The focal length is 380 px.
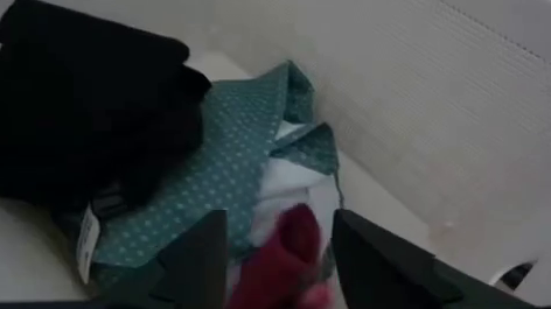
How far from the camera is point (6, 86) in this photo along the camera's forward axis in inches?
8.08

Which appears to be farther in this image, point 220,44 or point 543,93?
point 220,44

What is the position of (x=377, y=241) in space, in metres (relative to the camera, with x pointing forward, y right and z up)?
(0.084, 0.022, -0.019)

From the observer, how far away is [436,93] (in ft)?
0.948

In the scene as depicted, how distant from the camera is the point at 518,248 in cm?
19.3

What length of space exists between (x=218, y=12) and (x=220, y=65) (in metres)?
0.060

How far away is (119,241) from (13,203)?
9.5cm

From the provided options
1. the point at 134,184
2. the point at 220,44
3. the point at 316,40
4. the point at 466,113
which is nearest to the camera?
the point at 134,184

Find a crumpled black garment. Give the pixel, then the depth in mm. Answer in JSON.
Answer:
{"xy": [74, 96], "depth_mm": 211}

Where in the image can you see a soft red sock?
(284, 269)

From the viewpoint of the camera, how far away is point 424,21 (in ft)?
0.867

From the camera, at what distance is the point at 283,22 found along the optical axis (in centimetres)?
35.9

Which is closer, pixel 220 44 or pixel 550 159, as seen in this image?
pixel 550 159

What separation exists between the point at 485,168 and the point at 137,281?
29.0cm

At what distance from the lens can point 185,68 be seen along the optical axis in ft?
0.816

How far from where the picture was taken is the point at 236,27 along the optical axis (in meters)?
0.410

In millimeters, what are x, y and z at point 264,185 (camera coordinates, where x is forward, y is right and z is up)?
(264, -8, -22)

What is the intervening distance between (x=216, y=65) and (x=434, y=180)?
26.2cm

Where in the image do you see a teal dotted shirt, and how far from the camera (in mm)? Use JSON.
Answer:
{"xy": [207, 170], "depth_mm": 253}

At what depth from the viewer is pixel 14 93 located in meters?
0.205
